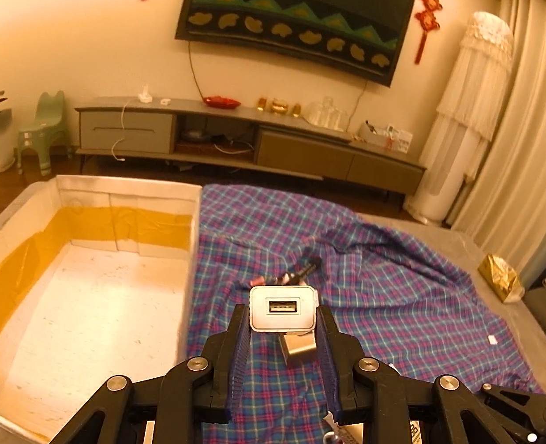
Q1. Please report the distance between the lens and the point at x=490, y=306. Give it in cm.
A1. Close to 44.6 cm.

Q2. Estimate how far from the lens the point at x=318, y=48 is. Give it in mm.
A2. It's about 1420 mm away.

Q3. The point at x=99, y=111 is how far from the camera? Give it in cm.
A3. It's about 122.1 cm away.

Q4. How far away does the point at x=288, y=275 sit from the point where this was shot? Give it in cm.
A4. 38.1 cm, roughly.

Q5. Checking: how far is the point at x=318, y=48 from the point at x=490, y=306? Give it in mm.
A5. roughly 1603 mm

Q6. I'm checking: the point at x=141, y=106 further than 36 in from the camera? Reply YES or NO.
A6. YES.

